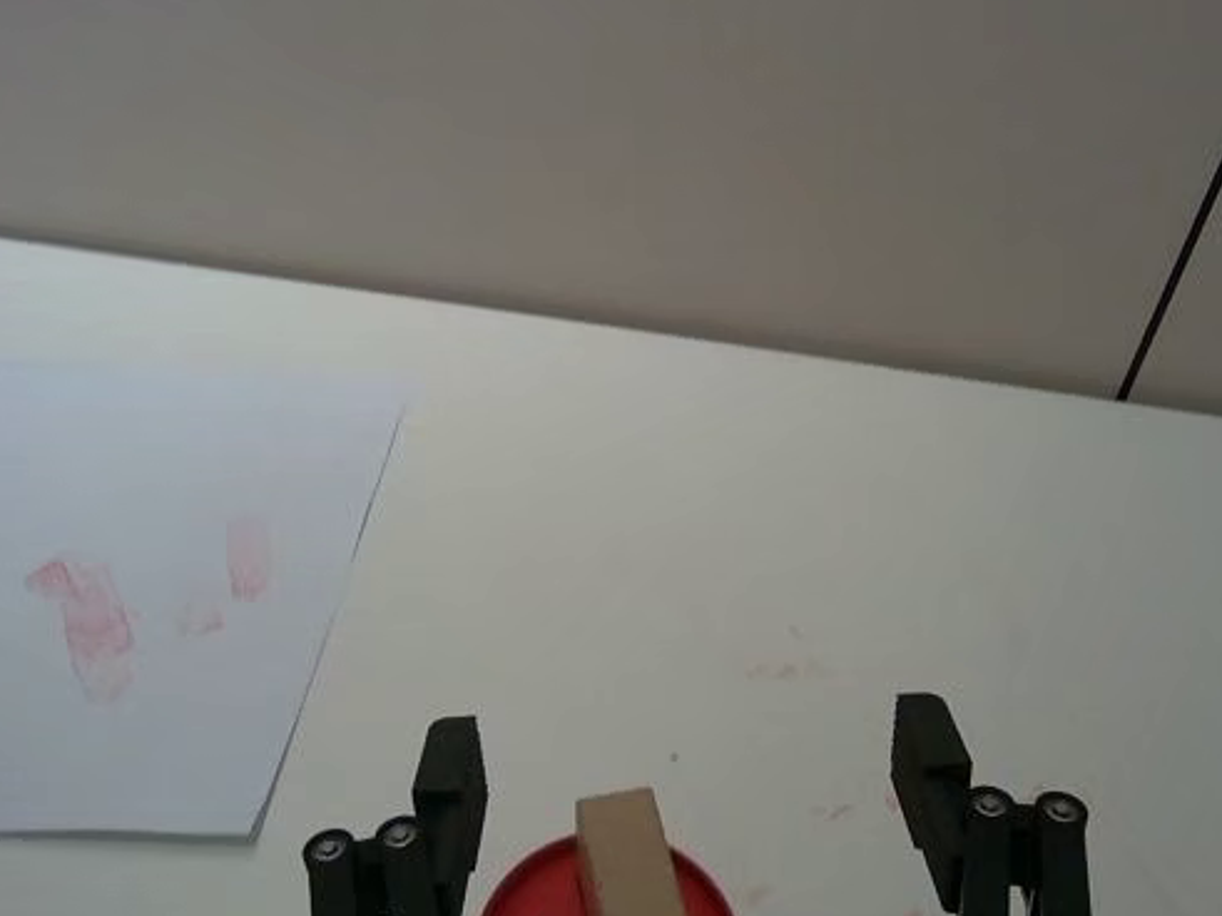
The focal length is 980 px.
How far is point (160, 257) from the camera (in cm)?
46.0
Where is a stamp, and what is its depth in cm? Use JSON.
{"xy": [628, 864], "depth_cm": 21.6}
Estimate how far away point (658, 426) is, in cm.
39.1
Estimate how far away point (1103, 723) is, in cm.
30.3
